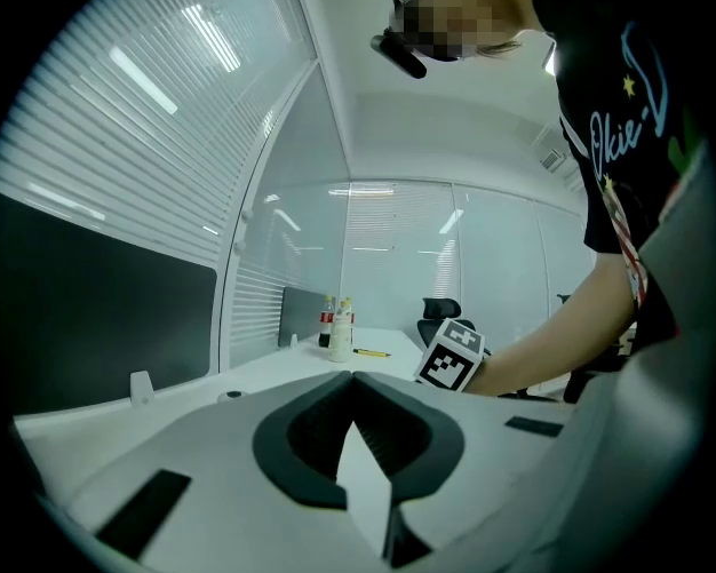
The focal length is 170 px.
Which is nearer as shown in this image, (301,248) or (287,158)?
(287,158)

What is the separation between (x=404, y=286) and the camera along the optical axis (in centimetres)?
156.0

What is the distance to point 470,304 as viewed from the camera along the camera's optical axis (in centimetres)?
147.8

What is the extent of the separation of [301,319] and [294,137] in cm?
81.3

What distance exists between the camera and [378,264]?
5.279 feet

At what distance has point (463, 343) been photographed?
0.645 ft

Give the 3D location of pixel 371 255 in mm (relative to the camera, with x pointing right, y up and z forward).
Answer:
(126, 296, 1626)

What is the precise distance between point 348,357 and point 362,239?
1.28 m

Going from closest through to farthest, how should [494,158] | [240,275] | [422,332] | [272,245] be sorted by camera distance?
[240,275]
[272,245]
[422,332]
[494,158]

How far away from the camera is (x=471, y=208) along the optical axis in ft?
5.17

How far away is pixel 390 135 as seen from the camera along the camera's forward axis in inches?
66.03

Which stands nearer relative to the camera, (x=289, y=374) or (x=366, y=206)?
(x=289, y=374)

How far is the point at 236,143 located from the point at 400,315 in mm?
1552

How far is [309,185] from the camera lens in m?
0.79

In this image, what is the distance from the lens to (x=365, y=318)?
1568 millimetres

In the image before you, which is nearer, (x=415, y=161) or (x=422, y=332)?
(x=422, y=332)

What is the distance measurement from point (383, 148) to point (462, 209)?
114.3cm

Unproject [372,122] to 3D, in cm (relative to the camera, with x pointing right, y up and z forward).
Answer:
(19.8, 209.6, 170.2)

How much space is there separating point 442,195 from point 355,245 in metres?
1.10

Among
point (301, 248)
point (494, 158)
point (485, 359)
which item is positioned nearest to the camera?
point (485, 359)

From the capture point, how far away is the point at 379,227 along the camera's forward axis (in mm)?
1649

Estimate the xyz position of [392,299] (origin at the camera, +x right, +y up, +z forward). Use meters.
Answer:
(0.319, -0.116, 1.560)

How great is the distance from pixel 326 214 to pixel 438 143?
181.2 centimetres
